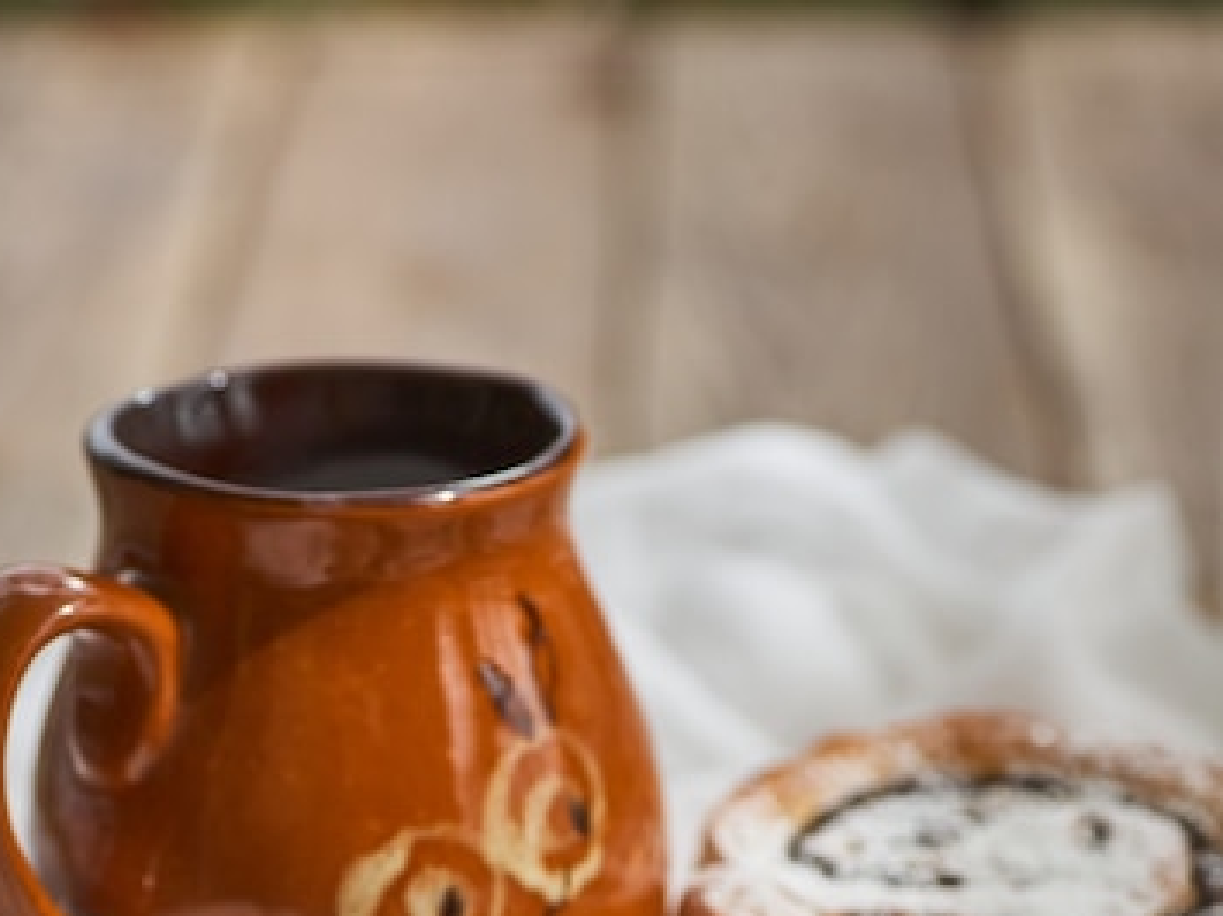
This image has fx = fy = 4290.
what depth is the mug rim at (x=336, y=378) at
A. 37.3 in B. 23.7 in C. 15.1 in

B.

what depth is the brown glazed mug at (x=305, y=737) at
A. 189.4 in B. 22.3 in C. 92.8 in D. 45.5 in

B.

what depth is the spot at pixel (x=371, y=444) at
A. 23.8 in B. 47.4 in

A.

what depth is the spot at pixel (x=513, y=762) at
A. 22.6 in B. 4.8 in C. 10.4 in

A.

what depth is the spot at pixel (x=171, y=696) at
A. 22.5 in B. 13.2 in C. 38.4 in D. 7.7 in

A.

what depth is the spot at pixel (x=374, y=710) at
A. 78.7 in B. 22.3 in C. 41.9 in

B.

